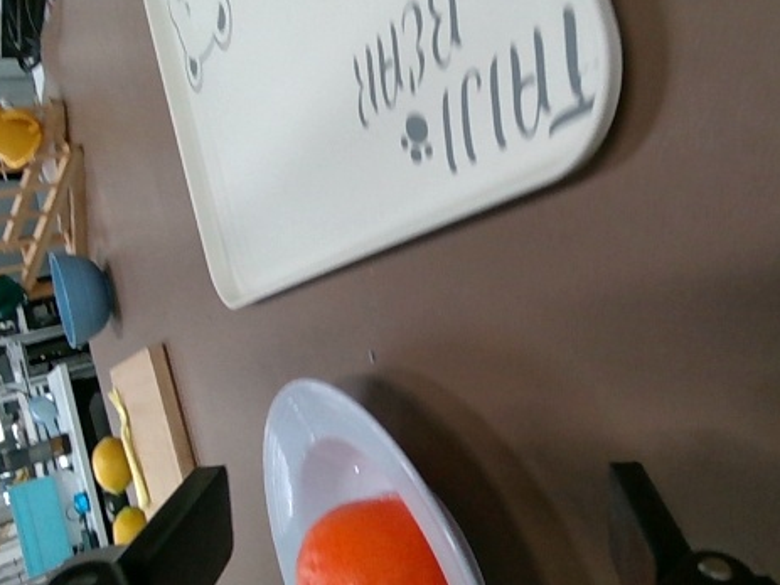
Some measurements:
<question>How far to the left or right of where the gripper is pointing is the plate at (295, 459)? Use cm. Reply in plain English.</question>
<answer>Lining my fingers up with the plate at (295, 459) takes a sideways move of 7.8 centimetres to the left.</answer>
<question>Estimate how much forward motion is left before the fingertips come level with the plate at (295, 459). Use cm. Reply in plain English.</question>
<answer>For the fingertips to be even with the plate at (295, 459), the arm must advance 17.6 centimetres.</answer>
